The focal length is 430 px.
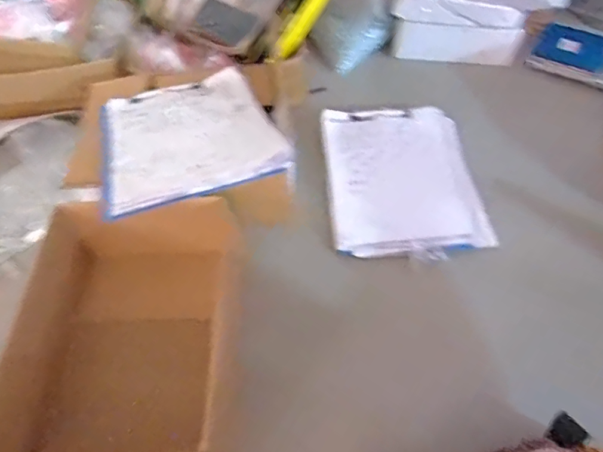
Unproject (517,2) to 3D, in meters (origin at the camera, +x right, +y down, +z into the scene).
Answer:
(0.407, -0.421, 0.801)

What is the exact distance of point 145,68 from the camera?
2.523 feet

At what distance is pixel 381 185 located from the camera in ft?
2.33

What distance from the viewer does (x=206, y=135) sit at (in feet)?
1.87

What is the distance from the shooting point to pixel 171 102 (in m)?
0.66

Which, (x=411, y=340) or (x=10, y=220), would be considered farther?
(x=10, y=220)

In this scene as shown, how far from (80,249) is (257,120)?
30.2cm

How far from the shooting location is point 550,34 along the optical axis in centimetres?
90.7

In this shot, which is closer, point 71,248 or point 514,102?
point 71,248

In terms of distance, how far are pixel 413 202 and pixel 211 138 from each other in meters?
0.35

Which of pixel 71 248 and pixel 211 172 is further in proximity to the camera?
pixel 71 248

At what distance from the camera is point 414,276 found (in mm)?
647

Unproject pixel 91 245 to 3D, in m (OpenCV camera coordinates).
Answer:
(-0.295, 0.027, 0.597)

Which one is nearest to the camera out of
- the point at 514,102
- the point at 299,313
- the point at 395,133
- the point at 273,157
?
the point at 273,157

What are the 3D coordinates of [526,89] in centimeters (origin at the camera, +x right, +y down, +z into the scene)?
(48.5, -29.6, 92.0)

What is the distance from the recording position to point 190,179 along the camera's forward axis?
0.51 meters

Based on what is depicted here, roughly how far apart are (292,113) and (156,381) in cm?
48.1

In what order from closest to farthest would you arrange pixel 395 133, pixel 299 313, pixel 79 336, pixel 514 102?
pixel 79 336 → pixel 299 313 → pixel 395 133 → pixel 514 102

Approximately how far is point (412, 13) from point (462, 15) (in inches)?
3.90

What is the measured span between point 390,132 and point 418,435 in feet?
1.61

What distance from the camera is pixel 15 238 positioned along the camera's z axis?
68.1 centimetres

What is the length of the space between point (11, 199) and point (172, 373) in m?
0.40

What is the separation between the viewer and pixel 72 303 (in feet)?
1.89
